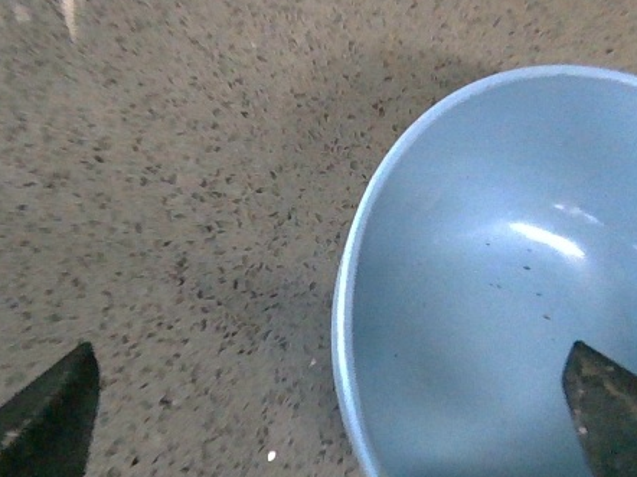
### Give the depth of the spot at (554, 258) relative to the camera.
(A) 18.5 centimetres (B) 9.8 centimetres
(A)

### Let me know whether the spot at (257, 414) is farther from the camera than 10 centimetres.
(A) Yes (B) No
(A)

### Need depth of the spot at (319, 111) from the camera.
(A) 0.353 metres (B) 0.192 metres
(B)

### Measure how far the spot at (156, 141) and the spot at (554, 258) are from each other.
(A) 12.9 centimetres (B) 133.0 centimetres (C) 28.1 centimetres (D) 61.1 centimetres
(A)

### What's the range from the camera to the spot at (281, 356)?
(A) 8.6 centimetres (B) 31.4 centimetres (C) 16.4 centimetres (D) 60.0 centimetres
(C)

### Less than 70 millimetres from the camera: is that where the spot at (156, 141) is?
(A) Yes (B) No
(B)

